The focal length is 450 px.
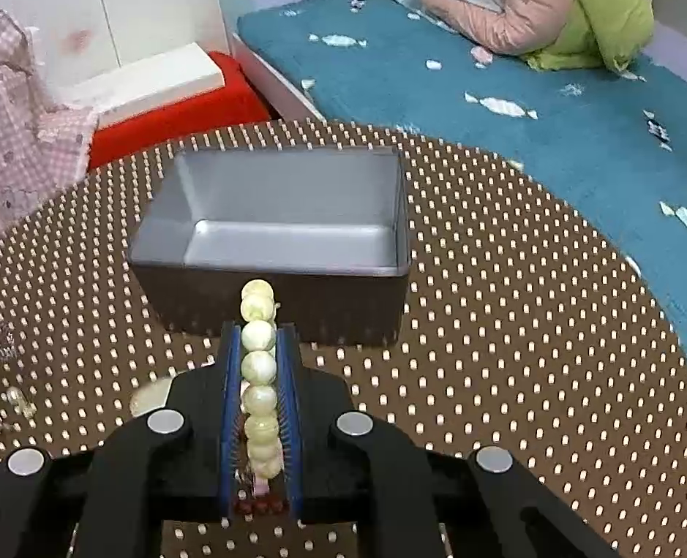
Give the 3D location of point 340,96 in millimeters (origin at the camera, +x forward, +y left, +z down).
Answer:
(960, -3, -406)

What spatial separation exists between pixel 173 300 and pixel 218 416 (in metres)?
0.165

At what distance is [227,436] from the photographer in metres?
0.083

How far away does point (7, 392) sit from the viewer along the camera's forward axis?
8.63 inches

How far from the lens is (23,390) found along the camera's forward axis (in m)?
0.229

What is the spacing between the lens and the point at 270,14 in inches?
50.37

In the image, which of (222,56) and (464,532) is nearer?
(464,532)

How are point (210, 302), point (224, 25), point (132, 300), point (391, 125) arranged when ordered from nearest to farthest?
point (210, 302) → point (132, 300) → point (391, 125) → point (224, 25)

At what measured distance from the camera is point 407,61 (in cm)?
107.2

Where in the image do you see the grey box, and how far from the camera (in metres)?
(279, 224), 0.315 metres

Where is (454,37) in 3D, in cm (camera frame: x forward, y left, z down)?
(117.2, -35.8, -68.9)

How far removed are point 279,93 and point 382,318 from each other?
1046 mm

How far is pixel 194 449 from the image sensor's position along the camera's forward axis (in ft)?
0.255

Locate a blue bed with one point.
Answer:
(549, 129)

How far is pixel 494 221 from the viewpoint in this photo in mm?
323

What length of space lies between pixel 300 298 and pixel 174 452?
5.97 inches

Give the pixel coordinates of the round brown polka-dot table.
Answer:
[513,370]

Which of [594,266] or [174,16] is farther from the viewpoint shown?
[174,16]

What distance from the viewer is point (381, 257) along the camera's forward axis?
297 millimetres

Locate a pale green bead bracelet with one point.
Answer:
(260, 370)
